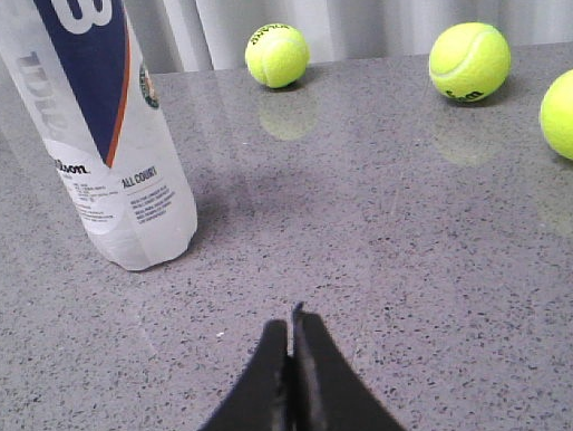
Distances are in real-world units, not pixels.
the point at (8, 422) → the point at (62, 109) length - 17 cm
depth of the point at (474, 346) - 28 cm
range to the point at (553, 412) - 24 cm
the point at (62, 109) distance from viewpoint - 29 cm
